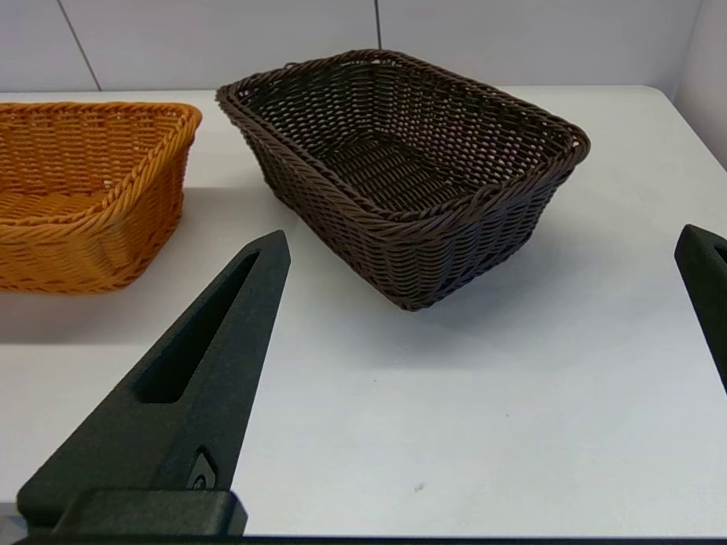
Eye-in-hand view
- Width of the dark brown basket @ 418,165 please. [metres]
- ~0.195 m.
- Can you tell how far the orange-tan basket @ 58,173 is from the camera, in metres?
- ~0.487 m.
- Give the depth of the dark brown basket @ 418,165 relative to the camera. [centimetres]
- ~52.5 cm.
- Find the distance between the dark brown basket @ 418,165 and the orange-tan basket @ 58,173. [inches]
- ~13.8 in.
